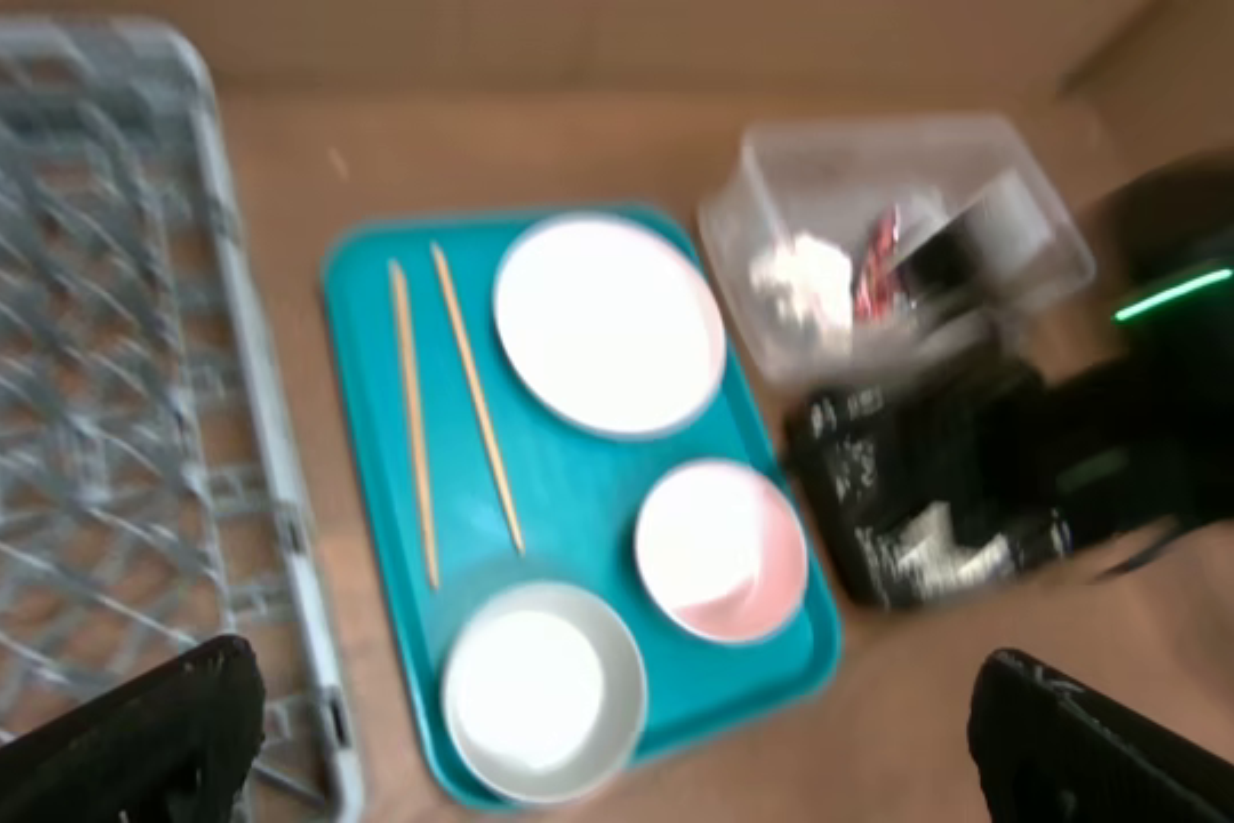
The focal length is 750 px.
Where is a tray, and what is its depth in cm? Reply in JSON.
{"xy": [583, 476], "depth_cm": 54.1}
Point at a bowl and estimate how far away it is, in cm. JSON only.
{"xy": [720, 549], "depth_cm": 53.7}
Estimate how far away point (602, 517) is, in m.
0.533
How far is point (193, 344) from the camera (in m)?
0.484
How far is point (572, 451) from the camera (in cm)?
54.7
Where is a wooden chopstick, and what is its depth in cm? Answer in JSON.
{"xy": [442, 264], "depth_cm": 57.3}
